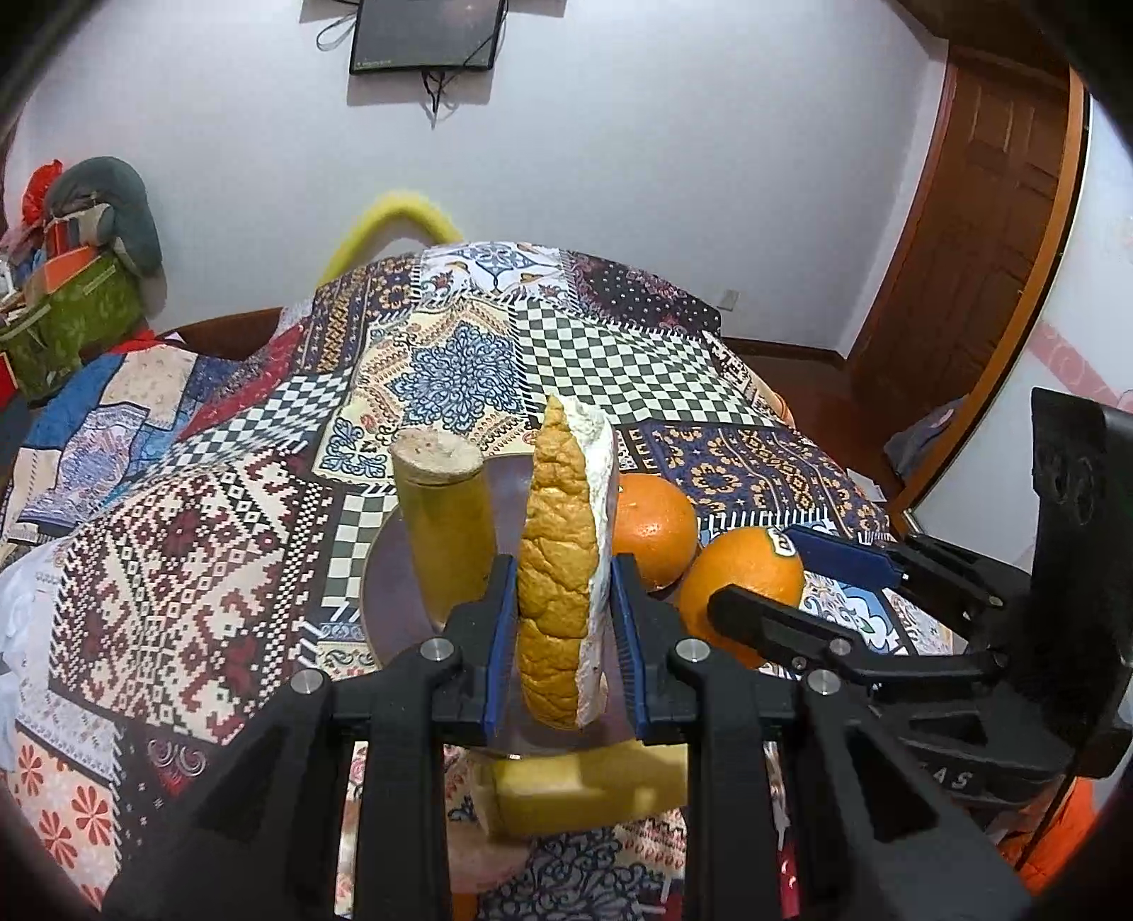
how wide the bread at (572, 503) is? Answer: 2.4cm.
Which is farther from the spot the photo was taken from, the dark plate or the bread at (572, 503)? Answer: The dark plate.
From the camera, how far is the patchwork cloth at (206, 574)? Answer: 17.8cm.
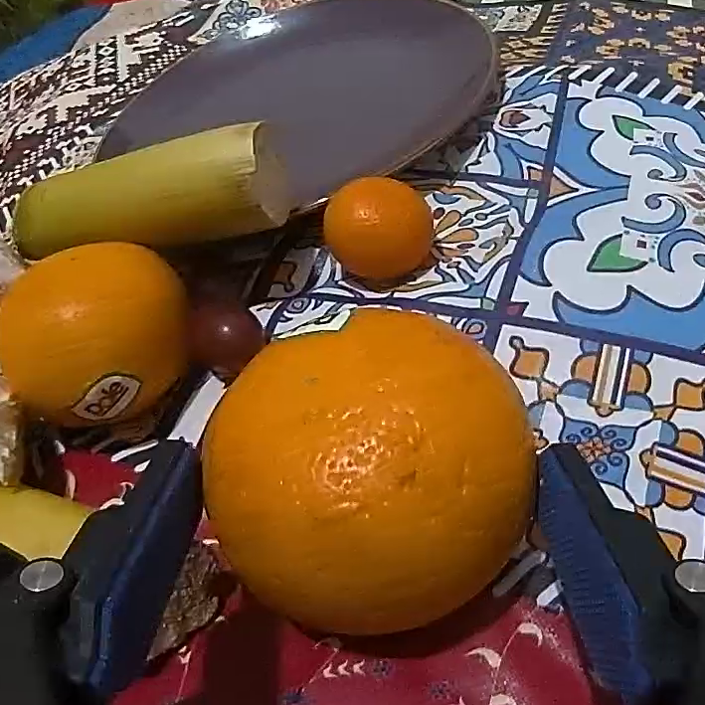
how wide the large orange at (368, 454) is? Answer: 5.9cm.
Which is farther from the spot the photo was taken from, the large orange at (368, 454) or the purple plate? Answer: The purple plate.
